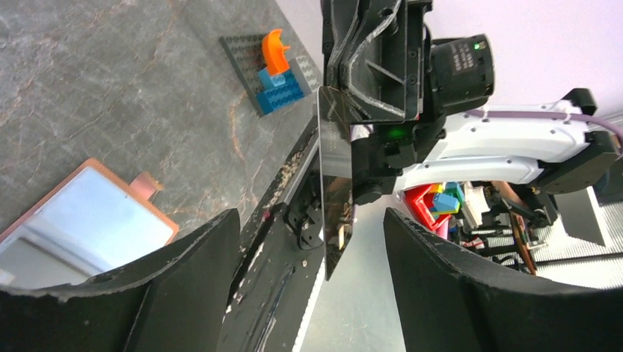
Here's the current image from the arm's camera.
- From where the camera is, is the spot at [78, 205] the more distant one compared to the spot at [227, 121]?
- No
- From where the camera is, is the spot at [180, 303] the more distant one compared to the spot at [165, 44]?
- No
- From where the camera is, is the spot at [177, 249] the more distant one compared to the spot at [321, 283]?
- No
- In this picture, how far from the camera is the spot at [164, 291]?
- 2.9 inches
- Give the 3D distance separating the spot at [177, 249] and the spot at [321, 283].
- 16.7 inches
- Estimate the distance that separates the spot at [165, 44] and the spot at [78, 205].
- 8.8 inches
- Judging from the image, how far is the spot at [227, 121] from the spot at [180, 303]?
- 15.0 inches
